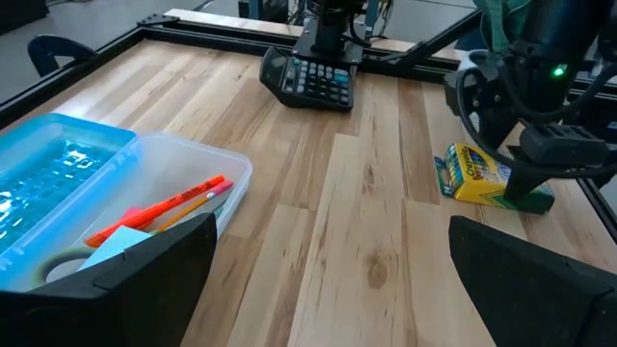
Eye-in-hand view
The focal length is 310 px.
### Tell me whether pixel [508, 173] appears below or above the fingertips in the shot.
above

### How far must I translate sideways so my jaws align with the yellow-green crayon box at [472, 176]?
right: 17.0 centimetres

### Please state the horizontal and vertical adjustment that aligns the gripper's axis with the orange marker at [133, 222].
left: 17.0 centimetres, down: 7.9 centimetres

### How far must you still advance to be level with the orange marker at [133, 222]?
roughly 15.1 centimetres

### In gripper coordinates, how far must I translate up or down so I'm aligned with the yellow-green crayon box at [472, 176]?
down: 6.3 centimetres

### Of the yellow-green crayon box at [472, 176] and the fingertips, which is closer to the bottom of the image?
the fingertips

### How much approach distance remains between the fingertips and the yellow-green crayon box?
roughly 22.9 centimetres

